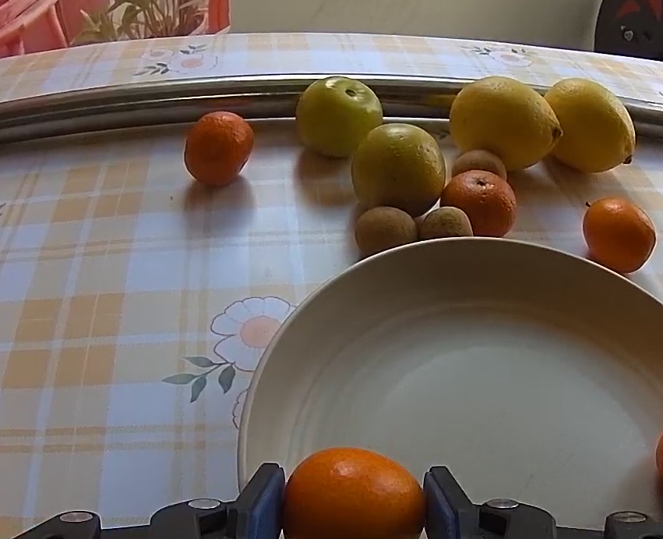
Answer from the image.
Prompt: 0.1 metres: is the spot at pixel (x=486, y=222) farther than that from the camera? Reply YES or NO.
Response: YES

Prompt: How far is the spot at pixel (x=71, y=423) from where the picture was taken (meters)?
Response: 0.199 metres

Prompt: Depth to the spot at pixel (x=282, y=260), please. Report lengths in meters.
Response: 0.269 metres

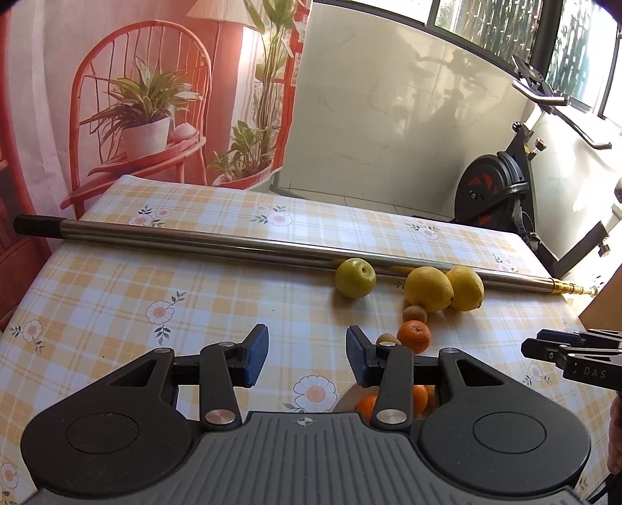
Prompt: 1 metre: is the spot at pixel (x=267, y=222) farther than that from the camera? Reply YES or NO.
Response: NO

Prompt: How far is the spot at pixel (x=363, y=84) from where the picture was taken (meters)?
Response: 1.153 metres

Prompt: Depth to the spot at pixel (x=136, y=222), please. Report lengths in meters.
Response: 0.376 metres

